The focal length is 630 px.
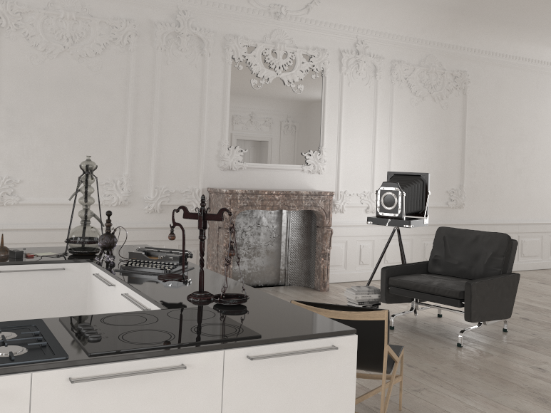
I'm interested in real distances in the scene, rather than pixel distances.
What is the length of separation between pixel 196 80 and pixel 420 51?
354 centimetres

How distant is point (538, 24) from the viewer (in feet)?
30.3

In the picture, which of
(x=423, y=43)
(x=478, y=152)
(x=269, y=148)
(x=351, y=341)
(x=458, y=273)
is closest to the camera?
(x=351, y=341)

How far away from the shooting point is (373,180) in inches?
344

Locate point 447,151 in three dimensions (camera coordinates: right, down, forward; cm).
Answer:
(259, -83, 940)

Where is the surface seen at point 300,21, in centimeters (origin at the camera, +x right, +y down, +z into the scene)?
(32, -239, 798)

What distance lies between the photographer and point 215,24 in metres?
7.43

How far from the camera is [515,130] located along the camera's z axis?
10095 millimetres

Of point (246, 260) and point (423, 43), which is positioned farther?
point (423, 43)

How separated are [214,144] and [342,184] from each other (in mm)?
1949

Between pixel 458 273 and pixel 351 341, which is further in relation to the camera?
pixel 458 273

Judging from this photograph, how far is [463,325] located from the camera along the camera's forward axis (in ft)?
21.2

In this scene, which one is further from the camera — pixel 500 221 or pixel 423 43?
pixel 500 221

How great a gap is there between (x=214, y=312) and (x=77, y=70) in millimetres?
4816

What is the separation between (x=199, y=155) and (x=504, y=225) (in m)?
5.32

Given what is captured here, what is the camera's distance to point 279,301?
2989 millimetres

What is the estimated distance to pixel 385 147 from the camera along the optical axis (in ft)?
28.9

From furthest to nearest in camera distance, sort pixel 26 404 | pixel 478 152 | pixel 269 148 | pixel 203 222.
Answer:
pixel 478 152
pixel 269 148
pixel 203 222
pixel 26 404

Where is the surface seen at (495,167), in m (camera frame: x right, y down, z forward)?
(3.46, -0.61, 9.92)

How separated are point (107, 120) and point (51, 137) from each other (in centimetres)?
62

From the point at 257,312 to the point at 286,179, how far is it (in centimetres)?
540

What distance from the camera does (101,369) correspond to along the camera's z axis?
2.04m

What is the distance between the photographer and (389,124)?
29.0 feet
